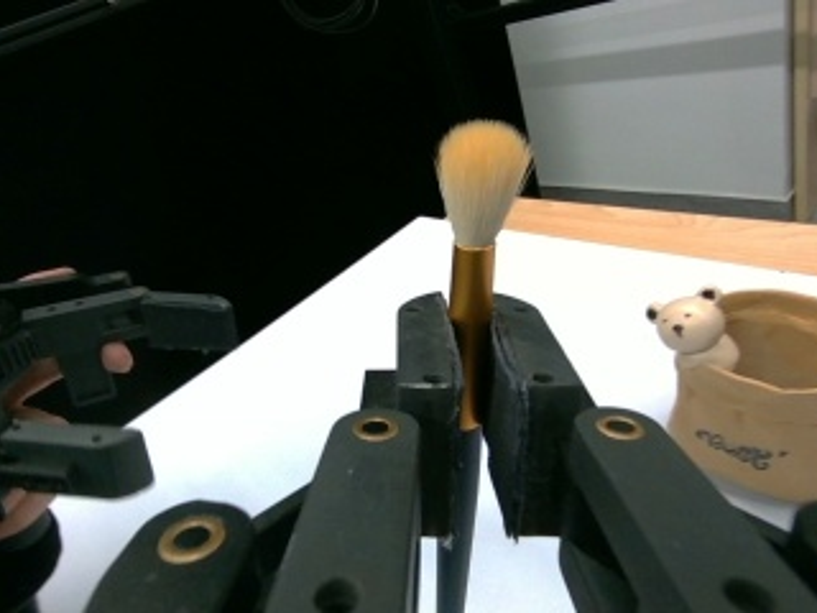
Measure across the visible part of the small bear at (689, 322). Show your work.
True span ≈ 3.0 cm
Endpoints: (682, 296), (701, 363)
Span in pixels = √((701 − 682)² + (363 − 296)²) = 70 px
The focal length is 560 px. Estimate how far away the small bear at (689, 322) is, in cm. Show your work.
Distance = focal length × true span / span in pixels = 560 × 3.0 / 70 = 24.0 cm
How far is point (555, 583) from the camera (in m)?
0.266
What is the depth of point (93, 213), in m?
1.095
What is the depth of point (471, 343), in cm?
9.9
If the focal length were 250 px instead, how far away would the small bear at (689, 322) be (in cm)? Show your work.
Distance = focal length × true span / span in pixels = 250 × 3.0 / 70 = 10.7 cm
